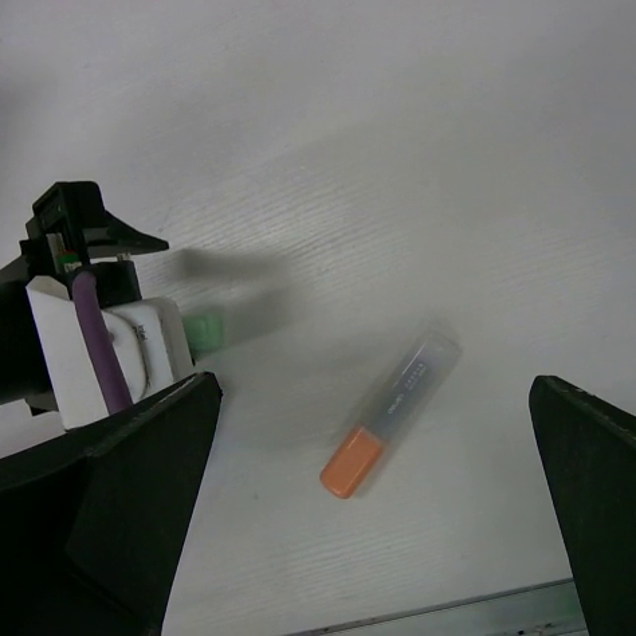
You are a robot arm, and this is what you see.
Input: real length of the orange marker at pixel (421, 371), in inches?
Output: approximately 4.6in
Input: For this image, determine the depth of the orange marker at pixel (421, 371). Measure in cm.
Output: approximately 32.9cm
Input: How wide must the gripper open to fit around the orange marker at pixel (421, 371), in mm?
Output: approximately 24mm
